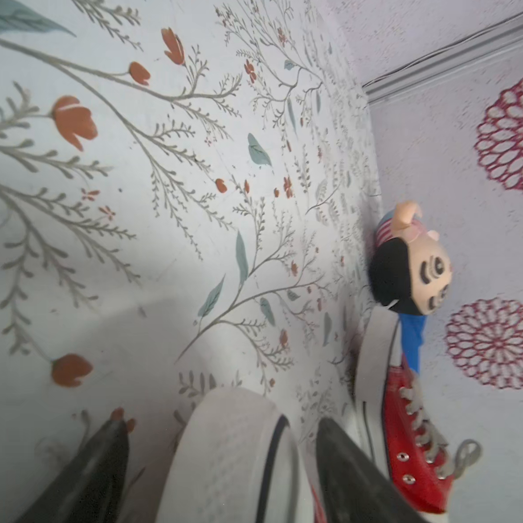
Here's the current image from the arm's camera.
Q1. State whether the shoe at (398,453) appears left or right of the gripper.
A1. right

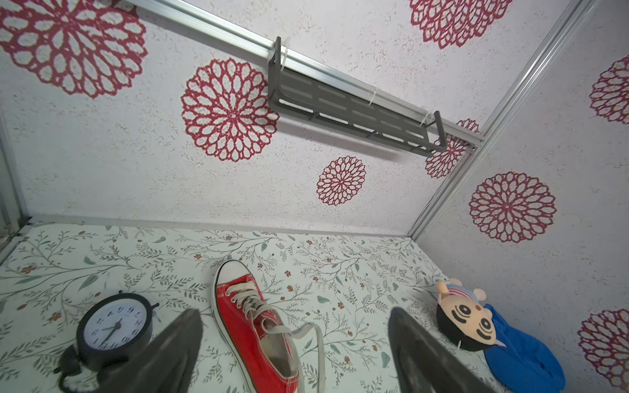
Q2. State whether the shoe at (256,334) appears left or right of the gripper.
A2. left

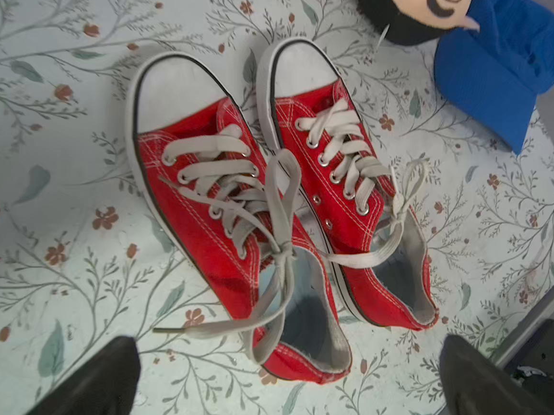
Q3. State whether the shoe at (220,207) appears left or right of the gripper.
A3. left

